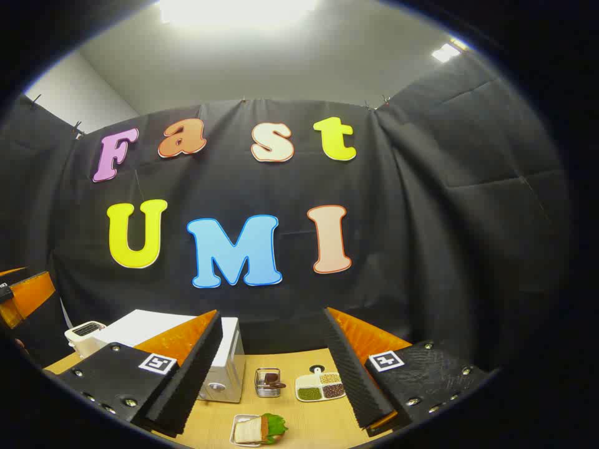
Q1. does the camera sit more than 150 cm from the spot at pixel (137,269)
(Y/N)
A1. N

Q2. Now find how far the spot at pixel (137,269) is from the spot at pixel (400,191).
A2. ~122.2 cm

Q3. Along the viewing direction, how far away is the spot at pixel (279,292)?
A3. ~73.8 cm

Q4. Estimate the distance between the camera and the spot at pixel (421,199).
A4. ~76.0 cm

